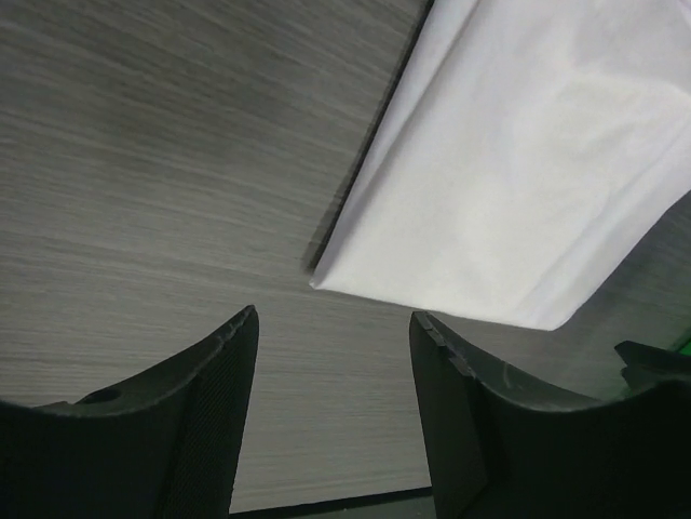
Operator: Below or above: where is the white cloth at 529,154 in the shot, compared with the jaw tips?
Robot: The white cloth at 529,154 appears above the jaw tips in the shot.
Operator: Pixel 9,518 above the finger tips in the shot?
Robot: No.
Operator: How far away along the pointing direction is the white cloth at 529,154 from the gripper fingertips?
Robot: 11.5 cm along the approach axis.
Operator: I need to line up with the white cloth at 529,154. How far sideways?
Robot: About 10.7 cm to the right.
